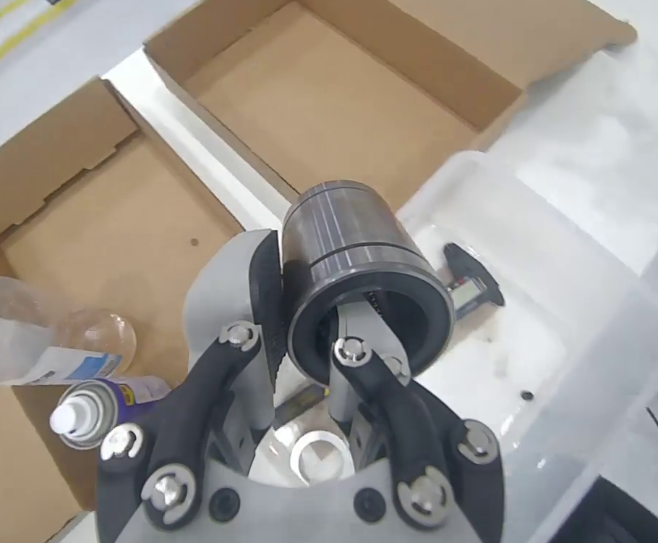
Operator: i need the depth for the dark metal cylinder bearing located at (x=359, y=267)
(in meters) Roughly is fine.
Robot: Roughly 0.11 meters.
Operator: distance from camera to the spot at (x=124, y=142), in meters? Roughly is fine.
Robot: Roughly 0.37 meters.
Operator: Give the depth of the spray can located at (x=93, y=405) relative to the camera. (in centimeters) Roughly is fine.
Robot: Roughly 20 centimeters.
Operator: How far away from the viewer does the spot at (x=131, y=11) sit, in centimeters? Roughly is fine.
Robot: Roughly 148 centimeters.
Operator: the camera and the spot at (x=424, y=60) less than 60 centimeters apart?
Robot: Yes.
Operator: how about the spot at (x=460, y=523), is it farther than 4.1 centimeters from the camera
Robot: Yes.
